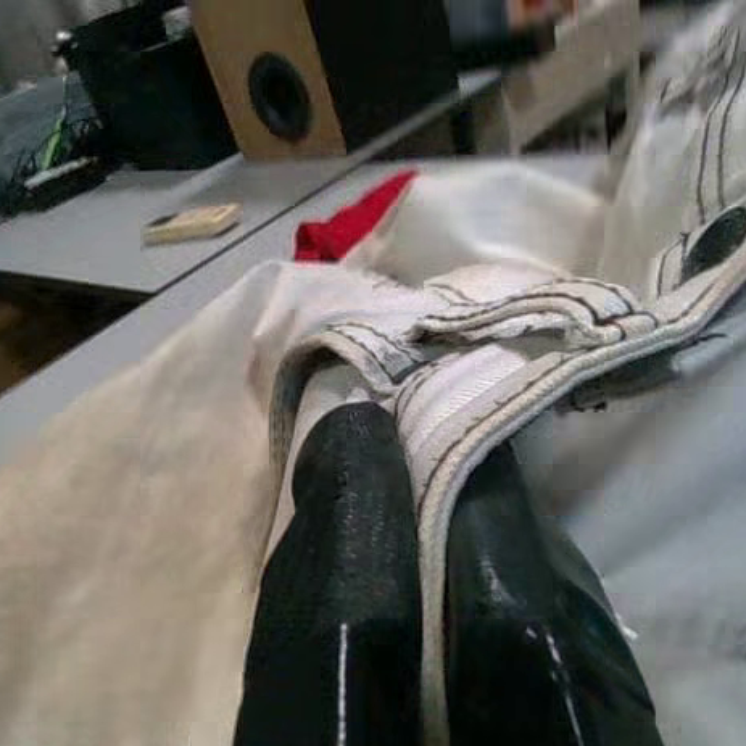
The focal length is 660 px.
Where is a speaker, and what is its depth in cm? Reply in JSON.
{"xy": [316, 76], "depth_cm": 76.7}
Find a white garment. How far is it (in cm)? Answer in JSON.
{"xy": [509, 321], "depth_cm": 9.4}
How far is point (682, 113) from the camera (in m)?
0.149
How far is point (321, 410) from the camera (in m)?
0.102
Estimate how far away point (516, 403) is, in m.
0.073
